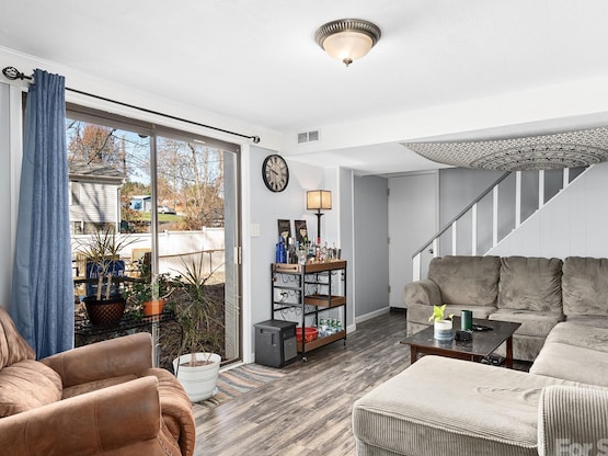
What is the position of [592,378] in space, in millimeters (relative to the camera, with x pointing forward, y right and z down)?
(2235, 1533, 802)

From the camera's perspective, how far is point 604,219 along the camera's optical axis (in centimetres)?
438

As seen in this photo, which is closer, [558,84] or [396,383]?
[396,383]

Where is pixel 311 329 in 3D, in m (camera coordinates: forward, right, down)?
(4.51, 0.08, 1.06)

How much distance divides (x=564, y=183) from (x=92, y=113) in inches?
183

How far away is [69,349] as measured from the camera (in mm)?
2594

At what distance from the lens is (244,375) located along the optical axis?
12.5ft

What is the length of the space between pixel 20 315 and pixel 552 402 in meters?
2.64

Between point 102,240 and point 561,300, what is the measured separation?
4.19 meters

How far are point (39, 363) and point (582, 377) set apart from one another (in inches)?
111

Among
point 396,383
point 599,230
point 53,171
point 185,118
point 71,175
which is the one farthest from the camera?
point 599,230

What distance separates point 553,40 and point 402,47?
0.84 metres

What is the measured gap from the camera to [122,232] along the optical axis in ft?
10.8

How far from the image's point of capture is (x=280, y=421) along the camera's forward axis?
2.86 meters

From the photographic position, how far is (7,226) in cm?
257

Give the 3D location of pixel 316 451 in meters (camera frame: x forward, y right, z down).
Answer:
(2.46, 0.07, 1.28)

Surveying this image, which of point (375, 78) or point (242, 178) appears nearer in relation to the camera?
point (375, 78)

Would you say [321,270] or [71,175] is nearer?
[71,175]

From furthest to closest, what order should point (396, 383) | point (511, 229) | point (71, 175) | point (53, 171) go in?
1. point (511, 229)
2. point (71, 175)
3. point (53, 171)
4. point (396, 383)

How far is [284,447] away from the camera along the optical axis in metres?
2.50

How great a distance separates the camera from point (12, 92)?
2.64 metres

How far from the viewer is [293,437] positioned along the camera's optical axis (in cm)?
262

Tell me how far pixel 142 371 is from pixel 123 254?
3.81 ft
